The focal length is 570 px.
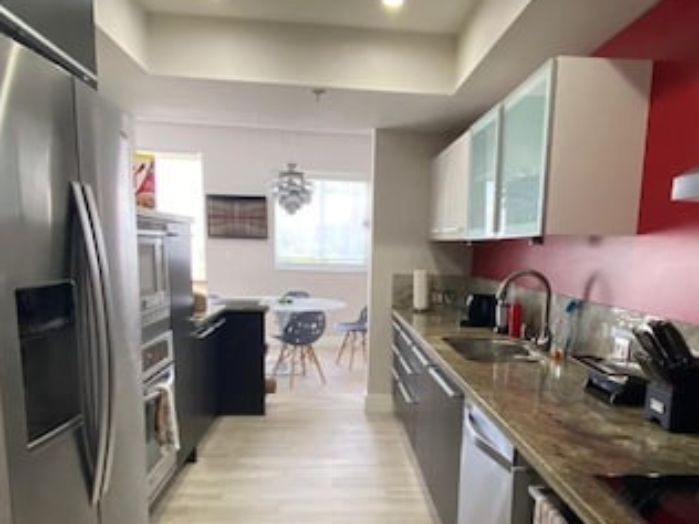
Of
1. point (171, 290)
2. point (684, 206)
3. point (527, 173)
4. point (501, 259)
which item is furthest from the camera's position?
point (501, 259)

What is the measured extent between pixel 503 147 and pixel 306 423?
105 inches

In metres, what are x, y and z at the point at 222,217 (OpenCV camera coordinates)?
(-1.64, -0.51, 7.90)

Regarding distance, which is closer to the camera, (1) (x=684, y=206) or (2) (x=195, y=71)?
(1) (x=684, y=206)

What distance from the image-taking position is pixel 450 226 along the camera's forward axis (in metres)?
4.14

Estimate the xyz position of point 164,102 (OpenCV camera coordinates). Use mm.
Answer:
(-1271, -1062, 4362)

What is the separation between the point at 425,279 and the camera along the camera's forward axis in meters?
4.59

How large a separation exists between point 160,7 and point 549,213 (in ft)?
8.22

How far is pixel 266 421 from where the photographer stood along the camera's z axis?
180 inches

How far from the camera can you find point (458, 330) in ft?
11.9

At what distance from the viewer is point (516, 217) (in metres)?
2.73

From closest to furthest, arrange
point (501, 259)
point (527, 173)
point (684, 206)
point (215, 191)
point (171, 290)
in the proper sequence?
point (684, 206)
point (527, 173)
point (171, 290)
point (501, 259)
point (215, 191)

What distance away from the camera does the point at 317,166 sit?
8.02 m

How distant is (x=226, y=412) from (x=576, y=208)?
3.39 m

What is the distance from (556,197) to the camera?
2350 mm

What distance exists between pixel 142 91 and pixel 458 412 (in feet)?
9.94

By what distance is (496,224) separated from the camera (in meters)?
3.04

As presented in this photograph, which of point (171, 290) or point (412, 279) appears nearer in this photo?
point (171, 290)

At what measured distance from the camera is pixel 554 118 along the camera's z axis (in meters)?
2.36

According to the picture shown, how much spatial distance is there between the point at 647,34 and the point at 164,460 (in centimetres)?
291

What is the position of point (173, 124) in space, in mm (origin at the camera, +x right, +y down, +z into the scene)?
(-2190, -1645, 7839)

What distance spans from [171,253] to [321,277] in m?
4.85

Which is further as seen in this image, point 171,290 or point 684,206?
point 171,290
